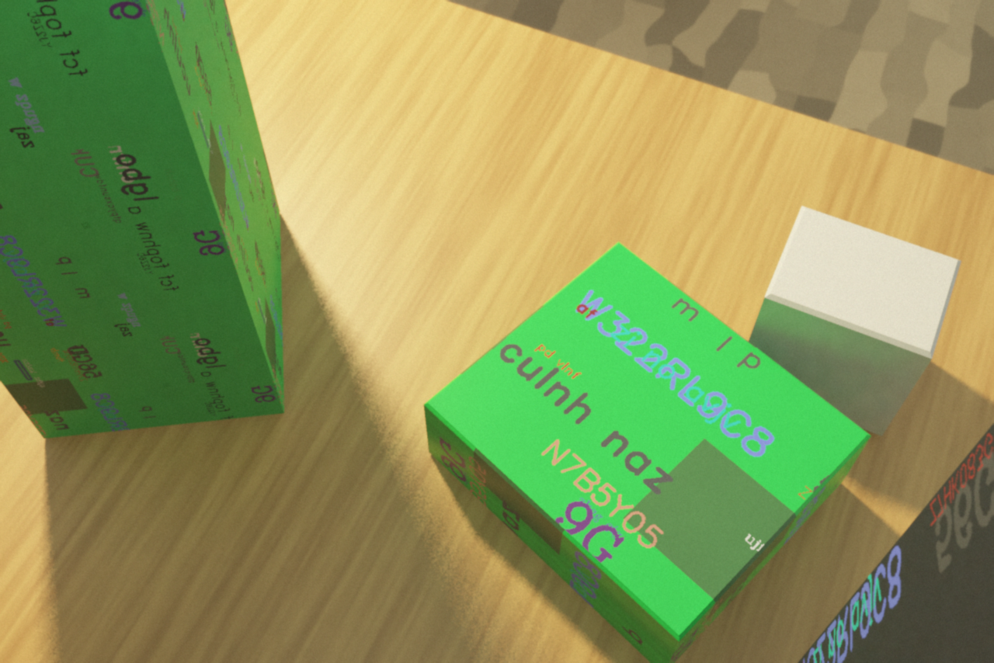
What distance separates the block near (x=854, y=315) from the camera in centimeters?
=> 26.4 centimeters
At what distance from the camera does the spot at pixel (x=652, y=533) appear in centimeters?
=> 24.9 centimeters
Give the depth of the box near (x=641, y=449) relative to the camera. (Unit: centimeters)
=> 26.0 centimeters
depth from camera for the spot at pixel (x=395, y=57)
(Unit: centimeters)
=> 36.8 centimeters
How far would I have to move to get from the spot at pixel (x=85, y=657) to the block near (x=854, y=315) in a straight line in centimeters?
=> 19.9 centimeters
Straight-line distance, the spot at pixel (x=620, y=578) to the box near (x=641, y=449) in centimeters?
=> 3.2 centimeters
